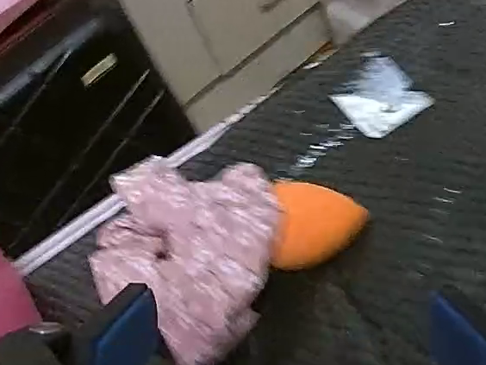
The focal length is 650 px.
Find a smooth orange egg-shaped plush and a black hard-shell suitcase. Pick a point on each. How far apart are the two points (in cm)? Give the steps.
Smooth orange egg-shaped plush: pixel (322, 223), depth ≈ 29.1 cm
Black hard-shell suitcase: pixel (26, 129), depth ≈ 80.5 cm
Gap across the image ≈ 36.4 cm
Depth gap = 80.5 - 29.1 = 51.4 cm
Distance = √(gap across the image² + depth gap²) = √(36.4² + 51.4²) = 63.0 cm
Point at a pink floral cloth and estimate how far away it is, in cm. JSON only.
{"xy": [198, 242], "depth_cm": 27.3}
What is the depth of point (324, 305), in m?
0.292
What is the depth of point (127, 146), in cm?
91.1
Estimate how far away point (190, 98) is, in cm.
126.5
